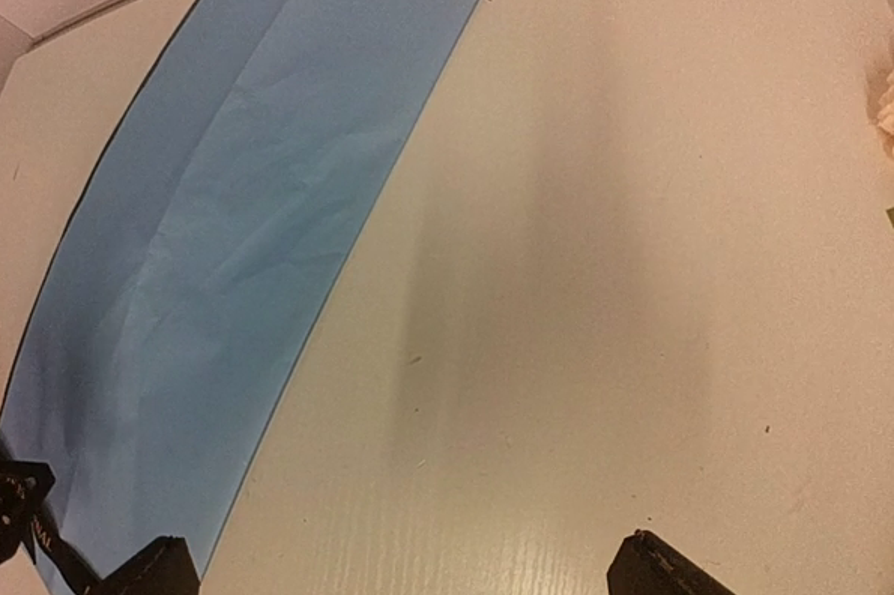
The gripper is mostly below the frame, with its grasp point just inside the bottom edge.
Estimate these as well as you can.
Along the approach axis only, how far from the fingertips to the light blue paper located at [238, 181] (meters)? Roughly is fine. approximately 0.25 metres
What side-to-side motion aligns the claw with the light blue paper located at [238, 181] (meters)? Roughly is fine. left: 0.10 metres
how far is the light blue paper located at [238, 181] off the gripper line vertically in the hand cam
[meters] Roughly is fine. up: 0.02 metres
